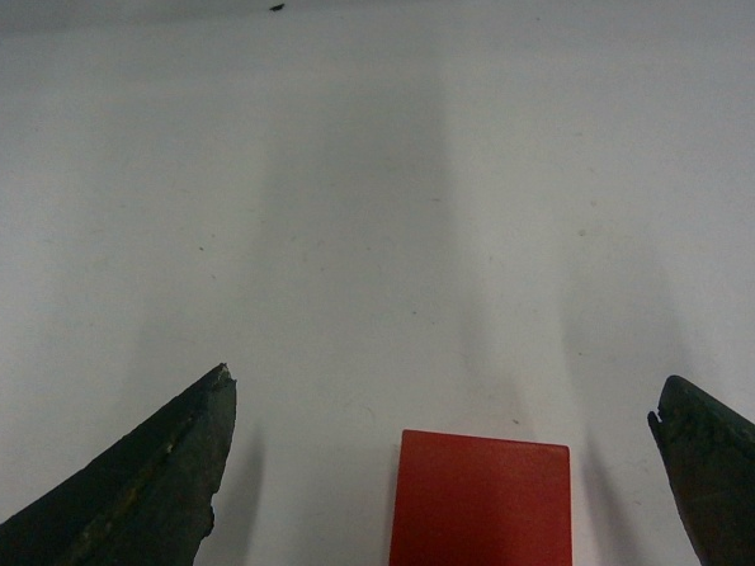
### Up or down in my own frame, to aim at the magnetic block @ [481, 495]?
Down.

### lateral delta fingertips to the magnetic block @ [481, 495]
Right by 0.3 in.

